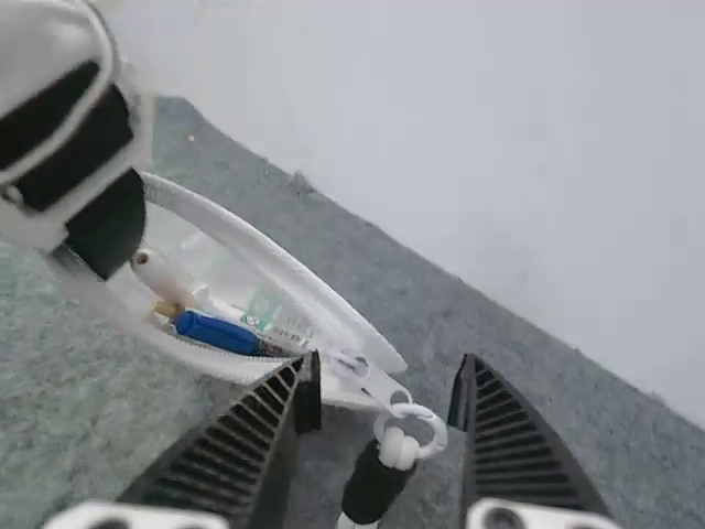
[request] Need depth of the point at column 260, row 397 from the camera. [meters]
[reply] 0.11 meters.
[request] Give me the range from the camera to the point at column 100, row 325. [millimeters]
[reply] 319 millimeters.
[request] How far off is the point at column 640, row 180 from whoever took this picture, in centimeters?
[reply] 37 centimeters.
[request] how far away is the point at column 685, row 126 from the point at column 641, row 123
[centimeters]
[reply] 3 centimeters.
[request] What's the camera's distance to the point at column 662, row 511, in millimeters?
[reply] 314 millimeters.
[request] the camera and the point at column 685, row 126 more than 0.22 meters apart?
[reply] Yes.
